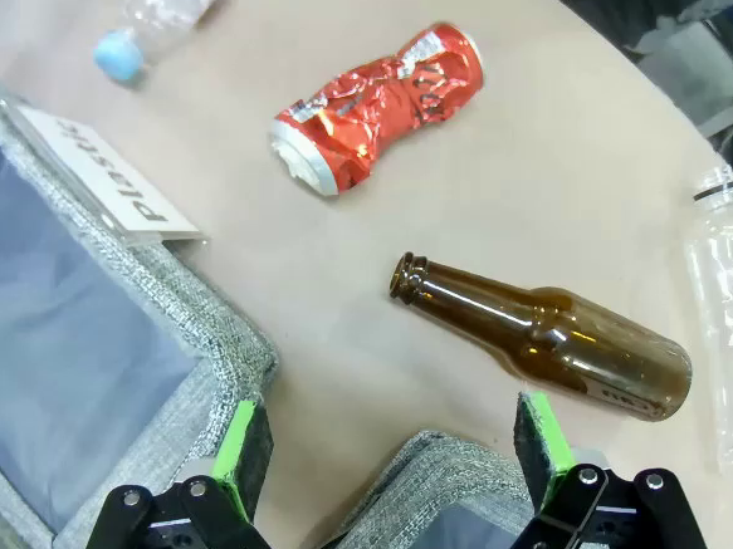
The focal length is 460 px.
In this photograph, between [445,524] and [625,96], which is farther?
[625,96]

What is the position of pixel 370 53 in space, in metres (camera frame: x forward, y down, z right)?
(0.282, -0.150, 0.002)

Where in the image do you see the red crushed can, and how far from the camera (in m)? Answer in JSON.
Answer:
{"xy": [380, 103], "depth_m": 0.234}

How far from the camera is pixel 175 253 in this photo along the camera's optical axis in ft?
0.802

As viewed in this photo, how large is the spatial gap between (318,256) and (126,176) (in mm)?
120

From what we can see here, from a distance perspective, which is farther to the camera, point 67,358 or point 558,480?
point 67,358

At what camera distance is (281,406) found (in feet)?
0.793

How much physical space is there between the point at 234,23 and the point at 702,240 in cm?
39.2

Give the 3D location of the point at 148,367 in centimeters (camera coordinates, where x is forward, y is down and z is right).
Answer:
(22.2, 4.9, -11.8)

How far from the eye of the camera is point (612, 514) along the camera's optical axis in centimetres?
8.0

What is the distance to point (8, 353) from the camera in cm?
21.4

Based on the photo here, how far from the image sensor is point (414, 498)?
0.711 ft

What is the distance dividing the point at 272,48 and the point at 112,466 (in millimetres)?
279

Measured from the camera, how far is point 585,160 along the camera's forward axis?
28.9 centimetres

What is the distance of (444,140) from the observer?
278 millimetres

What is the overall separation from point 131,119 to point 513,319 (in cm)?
26.1

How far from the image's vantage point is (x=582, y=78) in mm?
302

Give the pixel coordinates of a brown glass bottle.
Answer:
(545, 337)

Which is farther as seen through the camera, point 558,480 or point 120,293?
point 120,293
